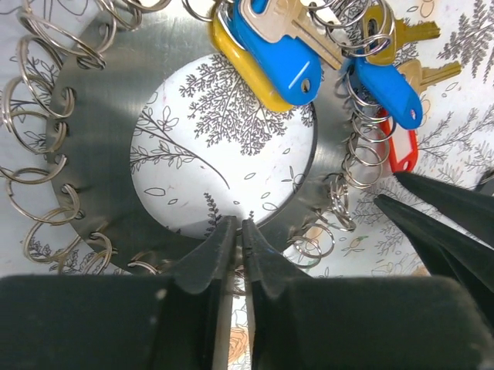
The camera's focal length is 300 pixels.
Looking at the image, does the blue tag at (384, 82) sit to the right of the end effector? Yes.
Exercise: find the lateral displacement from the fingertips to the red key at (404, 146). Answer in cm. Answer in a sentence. The arm's lateral step to align the jaws with the red key at (404, 146) is 9.6 cm to the right.
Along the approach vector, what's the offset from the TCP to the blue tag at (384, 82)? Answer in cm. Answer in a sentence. Measured along the approach axis, the fingertips are short of the blue tag at (384, 82) by 4.2 cm.
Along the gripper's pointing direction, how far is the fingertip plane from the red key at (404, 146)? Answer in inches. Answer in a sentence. Along the gripper's pointing direction, the red key at (404, 146) lies ahead of the fingertips by 1.9 in.
